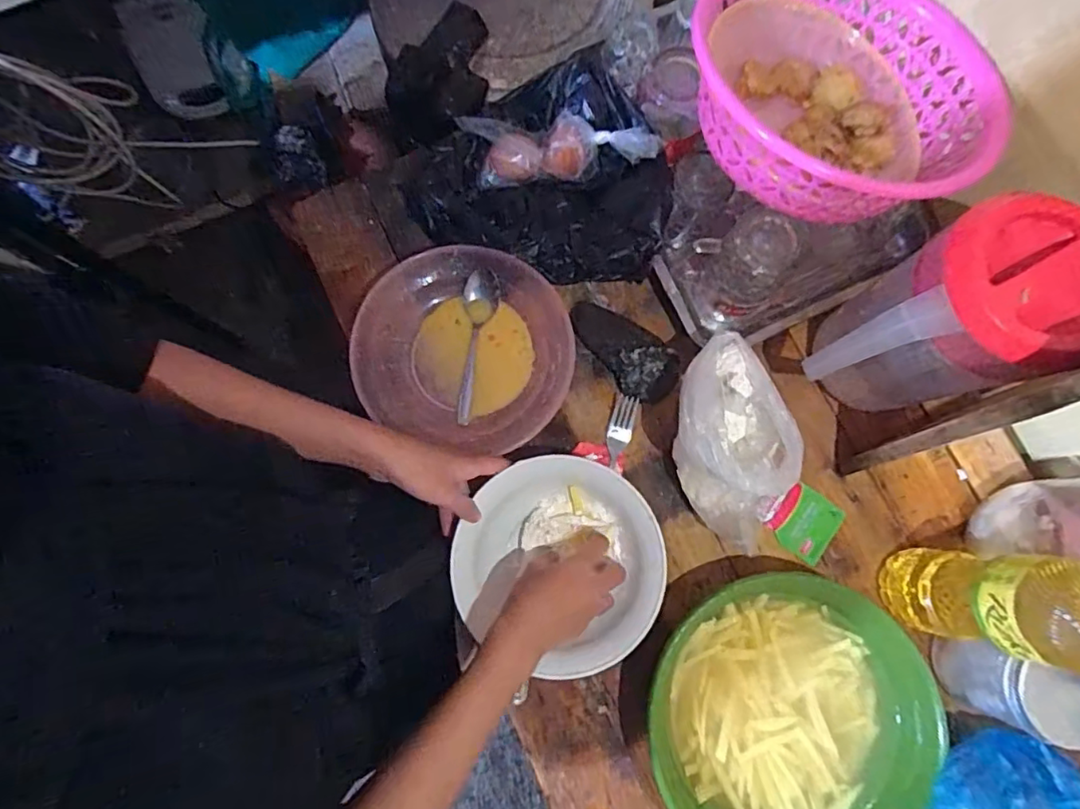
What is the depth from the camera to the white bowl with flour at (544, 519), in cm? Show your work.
Opposite edges: (558, 454), (558, 681)
True size parallel to the image plane ≈ 21.3 cm
Apparent size = 681 − 454 = 227 px
Focal length ≈ 580 px
Depth = focal length × true size ÷ apparent size = 580 × 21.3 ÷ 227 = 54.4 cm
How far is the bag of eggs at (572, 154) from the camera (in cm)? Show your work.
Opposite edges: (486, 152), (662, 143)
True size parallel to the image plane ≈ 17.7 cm
Apparent size = √((662 − 486)² + (152 − 143)²) = 176 px
Depth = focal length × true size ÷ apparent size = 580 × 17.7 ÷ 176 = 58.3 cm
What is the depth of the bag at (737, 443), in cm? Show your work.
Opposite edges: (723, 332), (753, 553)
True size parallel to the image plane ≈ 20.4 cm
Apparent size = √((753 − 723)² + (553 − 332)²) = 223 px
Depth = focal length × true size ÷ apparent size = 580 × 20.4 ÷ 223 = 53.1 cm
